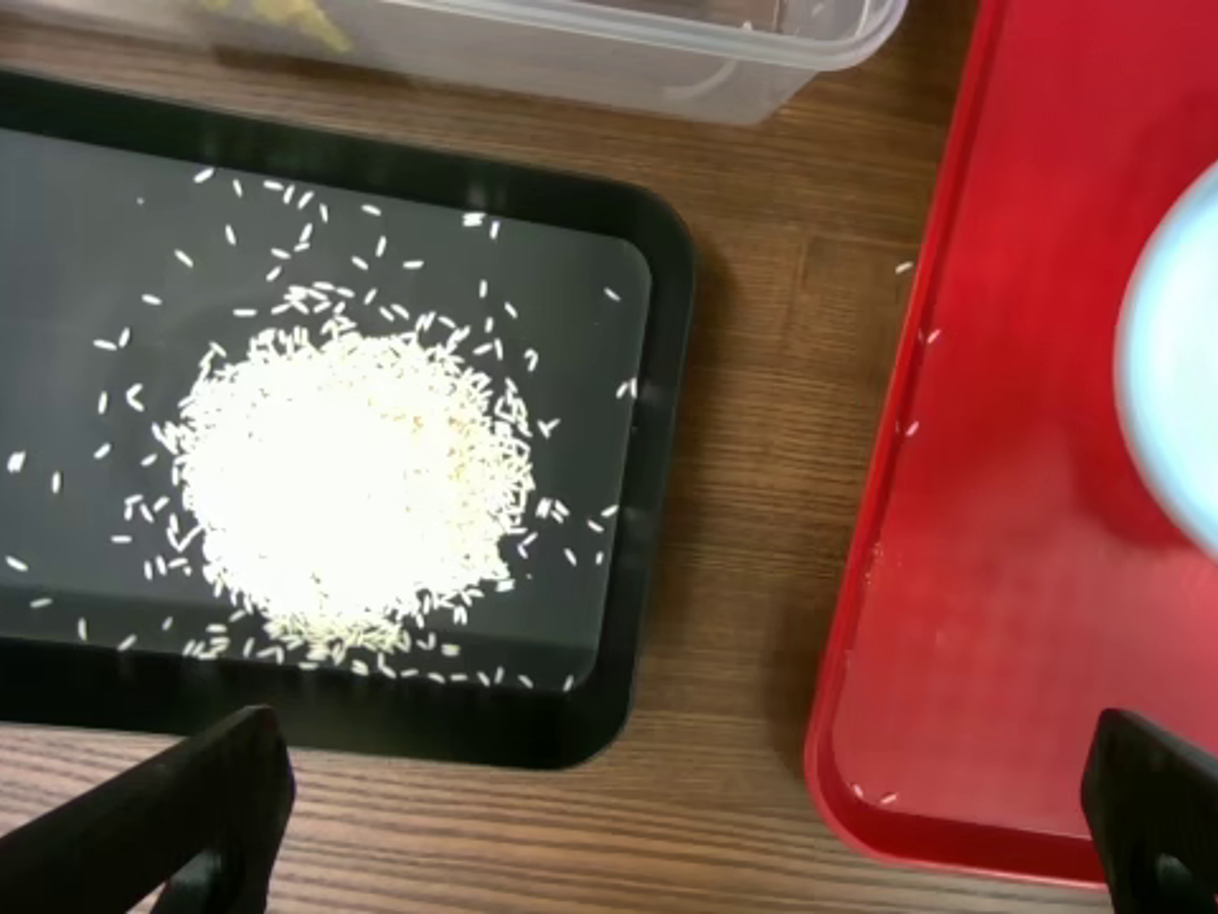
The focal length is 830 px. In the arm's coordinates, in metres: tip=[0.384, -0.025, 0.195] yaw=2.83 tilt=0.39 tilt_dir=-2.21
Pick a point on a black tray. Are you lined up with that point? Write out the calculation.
Black tray: pixel (1, 671)
Spot straight below the gripper: (617, 503)
Offset right in the image: about -0.203 m
Offset up in the image: about -0.054 m
Image right, in the arm's axes = (cos(yaw), sin(yaw)) = (cos(2.83), sin(2.83)) = (-0.952, 0.307)
Image up, in the arm's axes = (-sin(yaw), cos(yaw)) = (-0.307, -0.952)
Move = offset right * image right + offset up * image up = -0.203 * (-0.952, 0.307) + (-0.054) * (-0.307, -0.952) = (0.210, -0.011) m
New position = tip + move = (0.384, -0.025) + (0.210, -0.011) = (0.594, -0.036) m
Distance to move = sqrt(0.210^2 + (-0.011)^2) = 0.210 m
Lined up (within 0.02 m)? 0.210 >= 0.02, so no
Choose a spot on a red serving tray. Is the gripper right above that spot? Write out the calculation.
Red serving tray: pixel (1039, 610)
Spot straight below the gripper: (617, 503)
Offset right in the image: about 0.167 m
Offset up in the image: about -0.045 m
Image right, in the arm's axes = (cos(yaw), sin(yaw)) = (cos(2.83), sin(2.83)) = (-0.952, 0.307)
Image up, in the arm's axes = (-sin(yaw), cos(yaw)) = (-0.307, -0.952)
Move = offset right * image right + offset up * image up = 0.167 * (-0.952, 0.307) + (-0.045) * (-0.307, -0.952) = (-0.145, 0.094) m
New position = tip + move = (0.384, -0.025) + (-0.145, 0.094) = (0.239, 0.069) m
Distance to move = sqrt((-0.145)^2 + 0.094^2) = 0.173 m
Lined up (within 0.02 m)? 0.173 >= 0.02, so no
